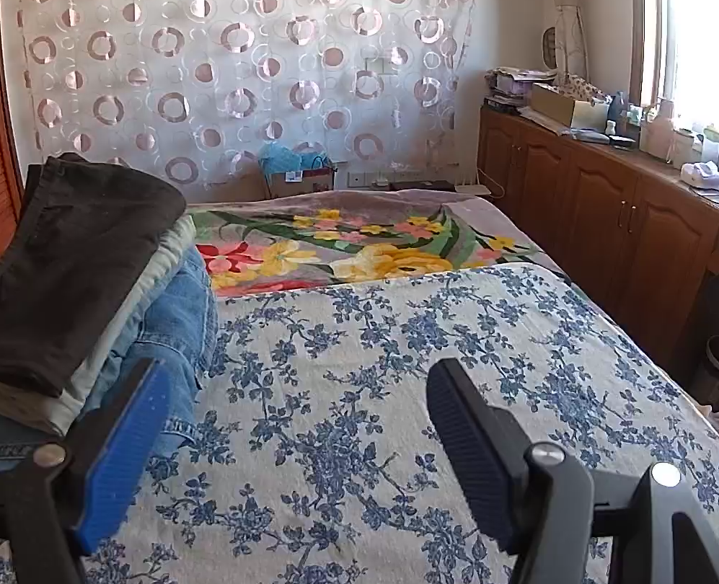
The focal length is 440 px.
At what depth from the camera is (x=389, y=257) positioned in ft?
4.016

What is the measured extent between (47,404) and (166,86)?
6.461 feet

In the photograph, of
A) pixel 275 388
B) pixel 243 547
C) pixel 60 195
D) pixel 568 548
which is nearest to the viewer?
pixel 568 548

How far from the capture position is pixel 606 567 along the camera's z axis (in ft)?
0.765

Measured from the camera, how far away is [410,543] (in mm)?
266

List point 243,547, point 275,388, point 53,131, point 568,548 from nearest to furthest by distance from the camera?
point 568,548
point 243,547
point 275,388
point 53,131

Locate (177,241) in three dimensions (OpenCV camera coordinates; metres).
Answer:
(-0.145, -0.039, 0.330)

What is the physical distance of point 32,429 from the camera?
0.713ft

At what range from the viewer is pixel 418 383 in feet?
1.328

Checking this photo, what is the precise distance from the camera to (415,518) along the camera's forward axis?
0.283 m

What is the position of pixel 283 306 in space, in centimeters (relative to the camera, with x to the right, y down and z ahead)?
(-8.6, 1.7, 49.8)

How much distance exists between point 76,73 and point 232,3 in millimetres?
812

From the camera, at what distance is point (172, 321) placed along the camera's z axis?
31.2 cm

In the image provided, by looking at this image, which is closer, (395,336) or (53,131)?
(395,336)

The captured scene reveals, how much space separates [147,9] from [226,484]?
2045 mm

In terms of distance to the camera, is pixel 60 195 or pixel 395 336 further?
pixel 395 336

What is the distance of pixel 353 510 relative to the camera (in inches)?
11.31

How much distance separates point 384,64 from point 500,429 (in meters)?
2.185

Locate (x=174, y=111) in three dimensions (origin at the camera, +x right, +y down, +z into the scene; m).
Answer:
(-0.850, -0.839, 1.815)

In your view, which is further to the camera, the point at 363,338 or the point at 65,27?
the point at 65,27

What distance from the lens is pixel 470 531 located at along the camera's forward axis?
10.75 inches

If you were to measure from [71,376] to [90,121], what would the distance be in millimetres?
2041

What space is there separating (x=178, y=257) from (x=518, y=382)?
32.9 cm
